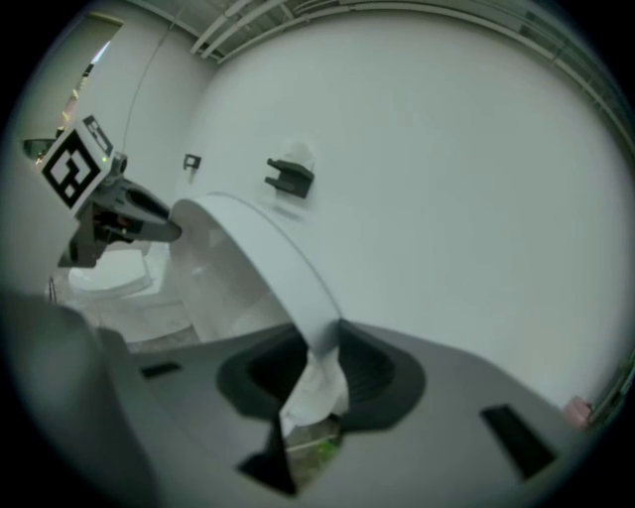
<question>What's the distance from my viewpoint to the point at (345, 134)?
(1) 465 millimetres
(2) 848 millimetres</question>
<answer>(1)</answer>
<question>What's the range from the camera to the point at (343, 201)?
(1) 107 millimetres
(2) 488 millimetres
(3) 228 millimetres
(4) 1045 millimetres</question>
<answer>(2)</answer>
<question>Check whether the distance from the camera to the point at (404, 286) exceeds 220 millimetres.
(1) No
(2) Yes</question>
<answer>(2)</answer>
<question>Say which is nearer to the lens: the point at (427, 192) or the point at (355, 143).
(1) the point at (427, 192)
(2) the point at (355, 143)</question>
<answer>(1)</answer>
<question>What is the depth value of the point at (406, 197)?
(1) 592 millimetres
(2) 408 millimetres
(3) 281 millimetres
(4) 193 millimetres</question>
<answer>(2)</answer>
<question>How far from the camera would you say the point at (445, 174) is?
(1) 207 millimetres
(2) 350 millimetres</question>
<answer>(2)</answer>
<question>Straight-line distance, the point at (355, 143) to the point at (445, 174)?
(1) 68 millimetres
(2) 189 millimetres
(3) 114 millimetres
(4) 315 millimetres</question>
<answer>(4)</answer>
